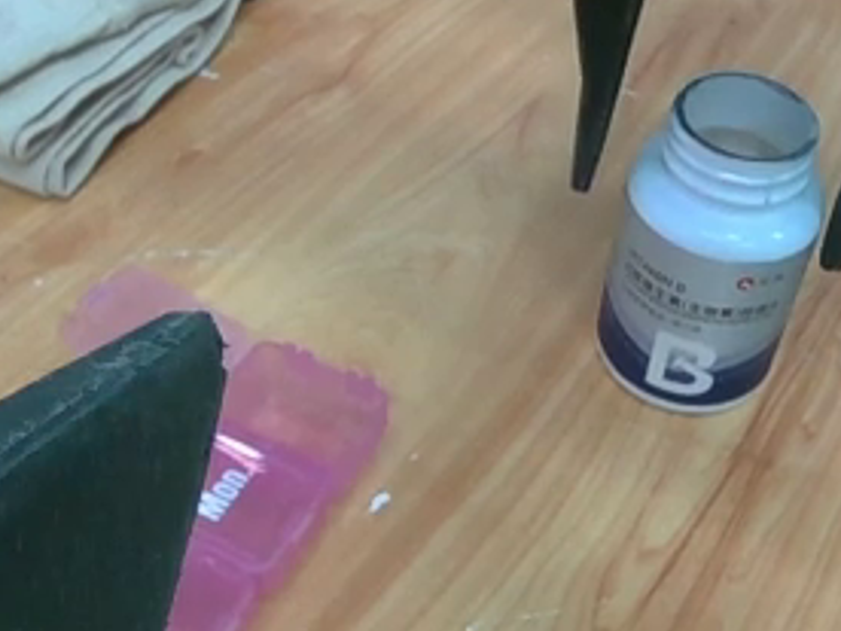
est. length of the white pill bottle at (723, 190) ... 9.2 cm
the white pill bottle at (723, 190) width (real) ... 4.5 cm
